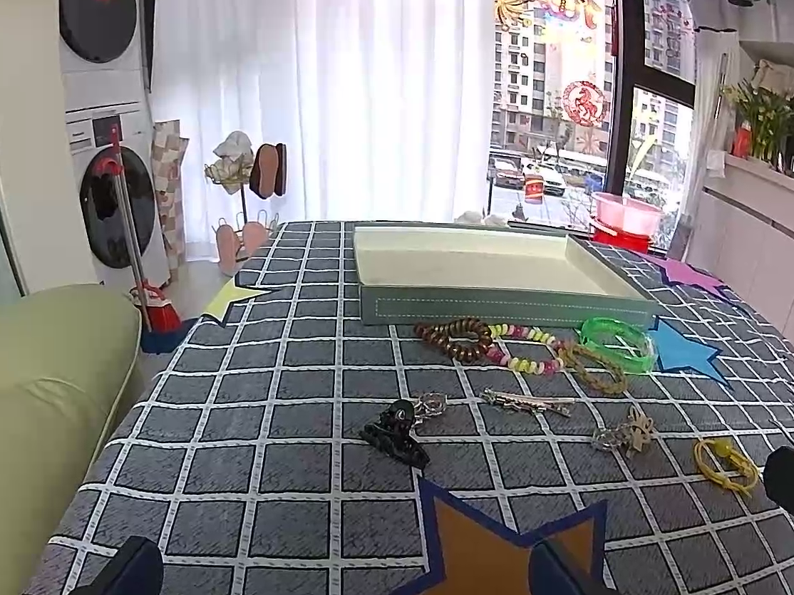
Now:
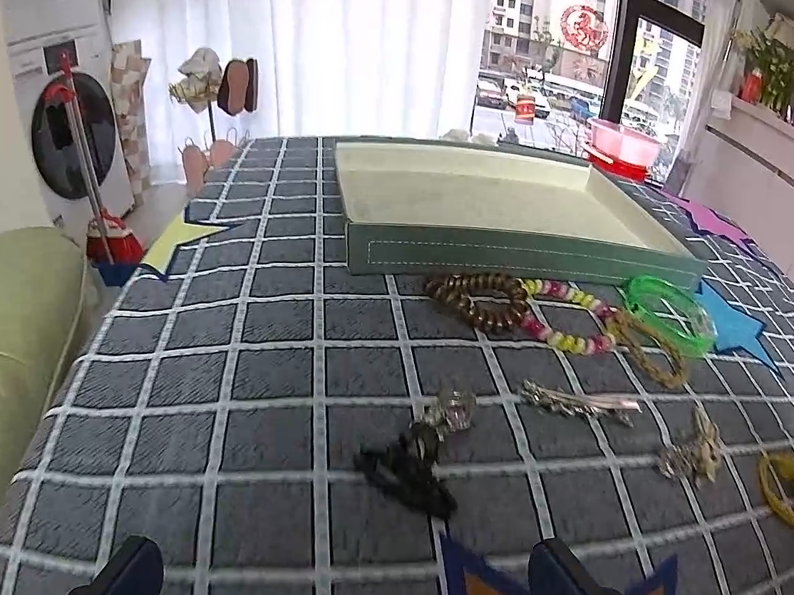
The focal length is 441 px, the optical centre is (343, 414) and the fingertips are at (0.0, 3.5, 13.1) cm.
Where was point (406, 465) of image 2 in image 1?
[393, 426]
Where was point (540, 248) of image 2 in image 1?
[510, 301]
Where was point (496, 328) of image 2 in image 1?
[467, 357]
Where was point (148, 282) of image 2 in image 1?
[210, 327]
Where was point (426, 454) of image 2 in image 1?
[406, 418]
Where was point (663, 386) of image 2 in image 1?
[603, 393]
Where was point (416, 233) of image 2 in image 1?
[413, 292]
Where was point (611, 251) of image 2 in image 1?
[572, 299]
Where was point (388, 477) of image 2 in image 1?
[382, 438]
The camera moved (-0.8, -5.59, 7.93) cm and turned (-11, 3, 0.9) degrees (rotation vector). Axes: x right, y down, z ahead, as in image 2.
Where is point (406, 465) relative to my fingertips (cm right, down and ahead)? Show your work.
In image 1: (393, 426)
Lens distortion: small
Without the rotation = (393, 426) rotated by (11, -3, -0.9) degrees = (370, 340)
Shift in y = 340 - 465 = -125 px
Pixels from centre = 340 - 414 = -74 px
Depth = (focal length * move down - pixels from centre * move ahead) / shift = (441 * (-5.59) - (-74) * 7.93) / (-125) = (-2465.19 - (-586.82)) / (-125) = -1878.37 / (-125) = 15.0 cm
Right of the camera = (x - centre x) * depth / focal length = (406 - 343) * 15.0 / 441 = 2.1 cm
Down from the camera = (y - centre y) * depth / focal length = (465 - 414) * 15.0 / 441 = 1.7 cm
Offset = (right, down, depth) - fingertips = (2.1, 1.7, 15.0) - (0.0, 3.5, 13.1) = (2.1, -1.8, 1.9) cm
Would the fingertips close on that exact spot? no
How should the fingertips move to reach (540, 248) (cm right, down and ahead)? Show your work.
In image 1: (510, 301)
Lens distortion: too large to triangulate
Estimated depth ~ 24.5 cm
Right of the camera ~ 12.4 cm
Down from the camera ~ -10.5 cm
Offset = (right, down, depth) - fingertips = (12.4, -10.5, 24.5) - (0.0, 3.5, 13.1) = (12.4, -14.0, 11.4) cm
Would the fingertips close on that exact spot? no
